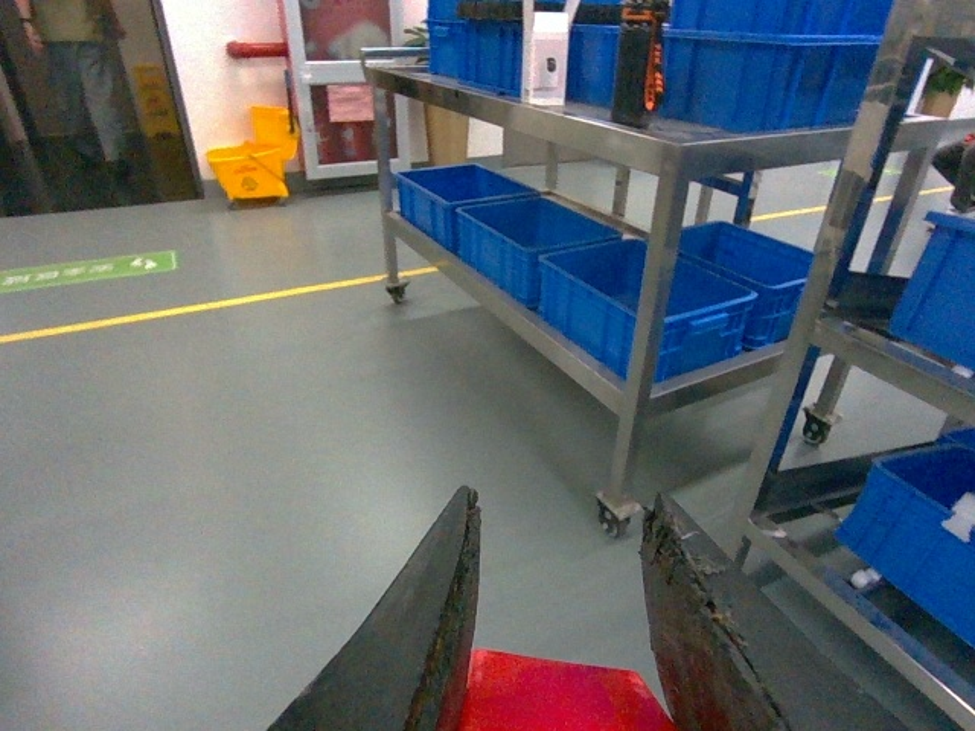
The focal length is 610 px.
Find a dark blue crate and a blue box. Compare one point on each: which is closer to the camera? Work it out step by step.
Dark blue crate: pixel (933, 319), depth: about 84.5 cm
Blue box: pixel (537, 220), depth: about 205.2 cm
Compare the depths: 84.5 < 205.2
Closer: dark blue crate
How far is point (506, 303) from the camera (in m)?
1.664
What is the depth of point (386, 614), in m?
0.073
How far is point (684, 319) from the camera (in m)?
1.258
